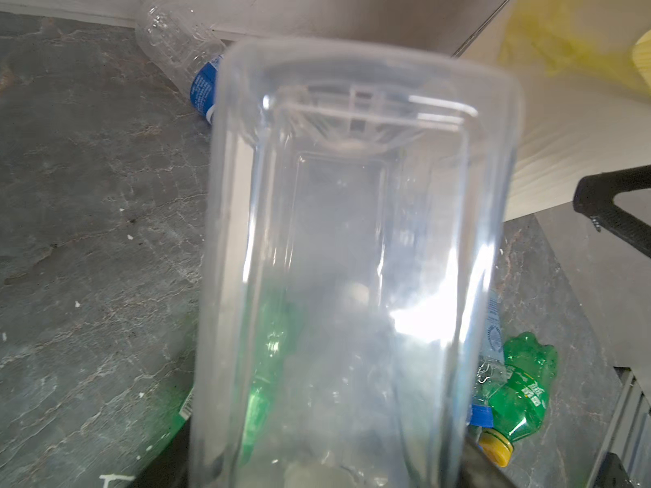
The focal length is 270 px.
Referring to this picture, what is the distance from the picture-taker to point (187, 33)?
0.25m

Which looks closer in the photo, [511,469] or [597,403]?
[511,469]

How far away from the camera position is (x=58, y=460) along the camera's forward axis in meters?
0.18

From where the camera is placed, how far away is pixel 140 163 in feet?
0.82

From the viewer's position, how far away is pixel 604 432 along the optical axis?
479 millimetres

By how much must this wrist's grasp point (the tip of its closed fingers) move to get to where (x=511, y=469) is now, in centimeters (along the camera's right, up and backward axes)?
(23.6, -21.7, -26.3)

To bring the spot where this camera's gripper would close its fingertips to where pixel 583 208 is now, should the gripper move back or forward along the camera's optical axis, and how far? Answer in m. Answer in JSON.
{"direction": "forward", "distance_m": 0.041}

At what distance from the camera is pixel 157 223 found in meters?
0.24

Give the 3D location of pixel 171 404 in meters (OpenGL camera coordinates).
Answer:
(-0.119, -0.116, -0.216)

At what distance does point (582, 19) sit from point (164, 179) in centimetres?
38.2

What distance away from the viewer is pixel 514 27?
0.27m

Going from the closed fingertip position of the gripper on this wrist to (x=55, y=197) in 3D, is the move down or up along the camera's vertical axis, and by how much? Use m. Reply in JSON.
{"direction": "up", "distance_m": 0.081}

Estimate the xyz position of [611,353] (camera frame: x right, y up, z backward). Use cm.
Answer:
(61.4, -21.9, -60.5)

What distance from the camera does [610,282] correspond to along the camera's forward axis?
574 mm

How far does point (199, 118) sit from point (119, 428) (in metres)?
0.27

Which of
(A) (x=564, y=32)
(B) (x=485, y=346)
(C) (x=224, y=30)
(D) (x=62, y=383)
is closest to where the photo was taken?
(D) (x=62, y=383)

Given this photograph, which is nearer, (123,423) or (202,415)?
(202,415)

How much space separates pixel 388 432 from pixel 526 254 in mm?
592

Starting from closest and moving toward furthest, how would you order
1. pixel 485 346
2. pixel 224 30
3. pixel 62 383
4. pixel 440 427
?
pixel 440 427 < pixel 62 383 < pixel 485 346 < pixel 224 30

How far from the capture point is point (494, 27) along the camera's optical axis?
0.972 feet

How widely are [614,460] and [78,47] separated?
875 millimetres

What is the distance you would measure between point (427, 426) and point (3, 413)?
259mm

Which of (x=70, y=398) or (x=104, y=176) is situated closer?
(x=70, y=398)

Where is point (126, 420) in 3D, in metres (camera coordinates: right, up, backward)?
(-0.144, -0.119, -0.201)

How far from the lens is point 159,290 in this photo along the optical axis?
0.23 m

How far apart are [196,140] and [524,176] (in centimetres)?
36.6

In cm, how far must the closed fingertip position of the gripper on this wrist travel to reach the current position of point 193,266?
19.5
